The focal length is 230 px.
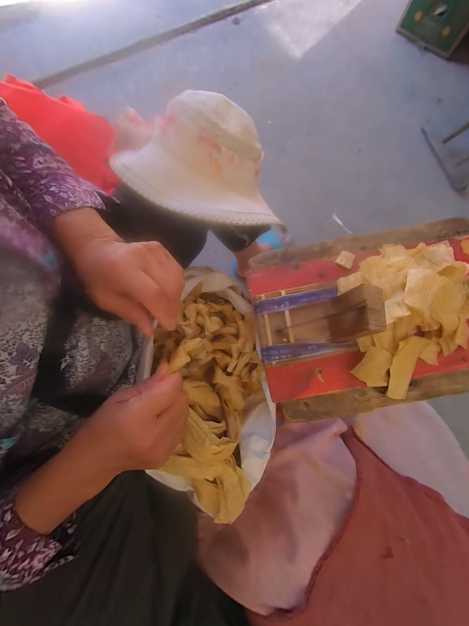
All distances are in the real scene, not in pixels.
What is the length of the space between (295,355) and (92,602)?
0.337m

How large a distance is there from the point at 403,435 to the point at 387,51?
1.584 m

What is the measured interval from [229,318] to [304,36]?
4.737ft

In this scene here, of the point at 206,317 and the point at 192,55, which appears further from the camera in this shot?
the point at 192,55

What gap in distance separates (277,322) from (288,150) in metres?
0.896

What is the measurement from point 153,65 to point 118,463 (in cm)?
150.4

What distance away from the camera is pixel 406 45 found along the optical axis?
1.029 m

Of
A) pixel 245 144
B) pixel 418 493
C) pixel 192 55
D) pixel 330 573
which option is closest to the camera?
pixel 245 144

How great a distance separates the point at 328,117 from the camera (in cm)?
88.7

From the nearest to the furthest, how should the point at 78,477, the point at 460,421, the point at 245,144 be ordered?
the point at 78,477 → the point at 245,144 → the point at 460,421

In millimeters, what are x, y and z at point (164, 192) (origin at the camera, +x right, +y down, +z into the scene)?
(-99, -170, 324)

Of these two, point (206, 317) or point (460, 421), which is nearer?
point (206, 317)

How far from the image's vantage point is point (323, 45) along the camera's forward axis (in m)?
1.009

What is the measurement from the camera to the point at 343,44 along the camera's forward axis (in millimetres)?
1031

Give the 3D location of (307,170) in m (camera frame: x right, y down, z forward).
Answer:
(0.268, -0.524, 0.842)

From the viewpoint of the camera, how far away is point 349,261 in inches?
11.75

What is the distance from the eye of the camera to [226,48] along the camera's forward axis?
1041mm

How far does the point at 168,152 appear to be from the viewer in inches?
12.86

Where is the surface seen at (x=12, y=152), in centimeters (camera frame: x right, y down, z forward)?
(-23.1, -16.7, 23.7)

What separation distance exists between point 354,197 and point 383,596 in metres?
0.986

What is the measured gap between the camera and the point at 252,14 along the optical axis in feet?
3.537

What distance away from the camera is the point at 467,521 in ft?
1.731

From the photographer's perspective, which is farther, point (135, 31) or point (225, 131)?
point (135, 31)
